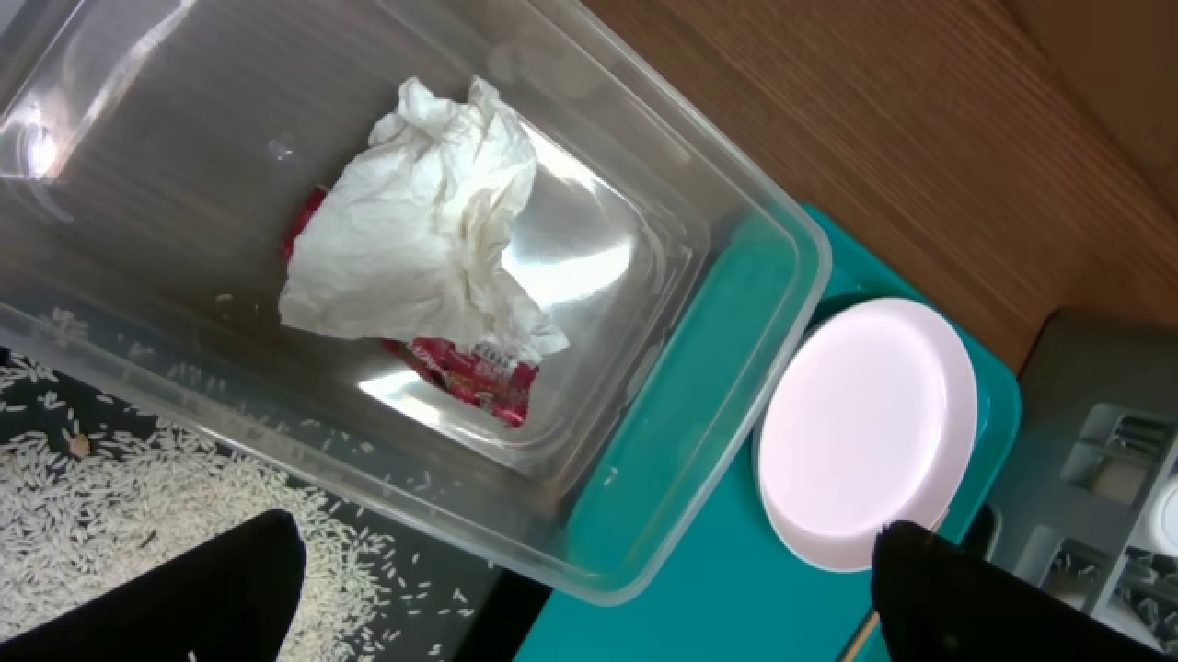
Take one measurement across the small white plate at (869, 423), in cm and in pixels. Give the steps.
Physical size ≈ 18.8 cm
Edges: (806, 559), (930, 311)
Size in the image = √((930 − 806)² + (559 − 311)²) = 277 px
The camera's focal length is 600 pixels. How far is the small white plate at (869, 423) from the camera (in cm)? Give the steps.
Distance = focal length × physical size ÷ size in the image = 600 × 18.8 ÷ 277 = 40.7 cm
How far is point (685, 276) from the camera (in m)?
0.344
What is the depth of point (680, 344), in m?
0.344
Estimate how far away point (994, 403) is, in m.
0.455
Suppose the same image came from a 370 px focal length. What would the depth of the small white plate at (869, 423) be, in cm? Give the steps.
Distance = focal length × physical size ÷ size in the image = 370 × 18.8 ÷ 277 = 25.1 cm
